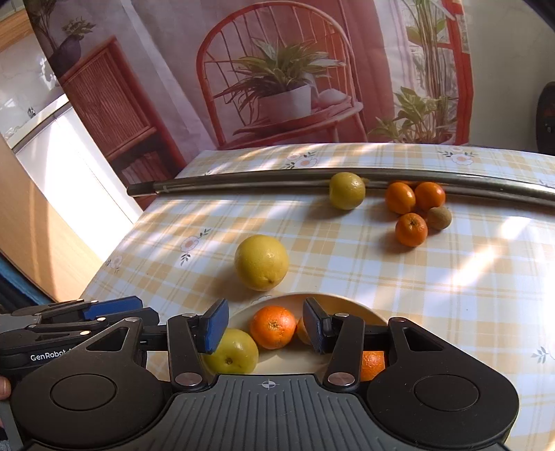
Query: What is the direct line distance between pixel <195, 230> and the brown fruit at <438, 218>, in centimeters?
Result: 34.1 centimeters.
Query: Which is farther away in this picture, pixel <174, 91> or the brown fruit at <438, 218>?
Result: Pixel <174, 91>.
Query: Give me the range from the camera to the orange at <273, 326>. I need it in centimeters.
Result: 20.8 centimeters.
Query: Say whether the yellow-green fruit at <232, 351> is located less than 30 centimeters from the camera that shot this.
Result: Yep.
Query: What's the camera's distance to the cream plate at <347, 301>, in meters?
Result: 0.207 meters.
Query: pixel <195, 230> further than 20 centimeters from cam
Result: Yep.
